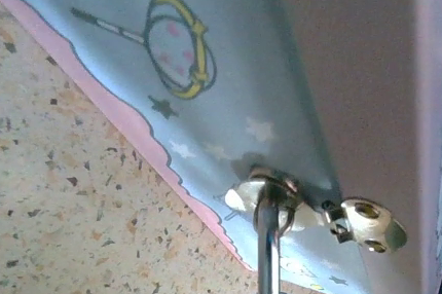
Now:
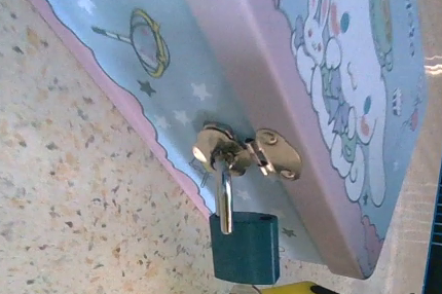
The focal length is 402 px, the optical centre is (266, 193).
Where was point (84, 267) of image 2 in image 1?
[89, 244]
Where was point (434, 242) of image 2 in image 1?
hidden
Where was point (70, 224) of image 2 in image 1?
[74, 181]
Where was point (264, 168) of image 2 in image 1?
moved
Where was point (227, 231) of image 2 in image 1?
moved
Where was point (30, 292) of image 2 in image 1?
[10, 279]
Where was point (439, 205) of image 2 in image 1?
hidden
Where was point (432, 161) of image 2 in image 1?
hidden
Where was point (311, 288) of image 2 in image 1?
moved
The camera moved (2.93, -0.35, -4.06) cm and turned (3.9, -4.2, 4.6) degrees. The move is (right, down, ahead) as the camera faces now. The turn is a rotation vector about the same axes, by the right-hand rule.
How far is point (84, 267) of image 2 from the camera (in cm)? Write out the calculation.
In image 1: (89, 244)
Lens distortion: small
Without the rotation = (89, 244) rotated by (-3.9, 4.2, -4.6) degrees = (127, 283)
Disparity in x = 127 - 84 = 43 px
Pixels from centre = 127 - 266 = -139 px
Depth = (focal length * move right - pixels from centre * move ahead) / disparity = (402 * 2.93 - (-139) * (-4.06)) / 43 = (1177.86 - 564.34) / 43 = 613.52 / 43 = 14.3 cm
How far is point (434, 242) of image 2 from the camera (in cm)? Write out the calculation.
In image 1: hidden, so can't triangulate
Estimated depth ≈ 73.1 cm
